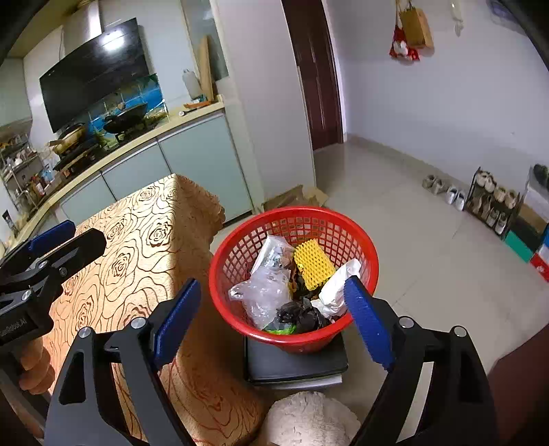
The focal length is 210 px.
Prompt: Give the range difference of the surface at (x=168, y=191) relative to the black stand @ (x=295, y=364). Report lengths in meters. Leave out the unit.
Response: 0.158

Prompt: Checking: how far is the trash @ (x=264, y=292) from my camera right now in meters? Leave out the unit.
Response: 0.267

Prompt: In the actual world, the trash @ (x=264, y=292) is how far from the surface at (x=235, y=166) in meters? Leave out the unit.
Response: 1.036

Prompt: Need the farther of the surface at (x=197, y=76) and the surface at (x=409, y=258) from the camera.
Response: surface at (x=197, y=76)

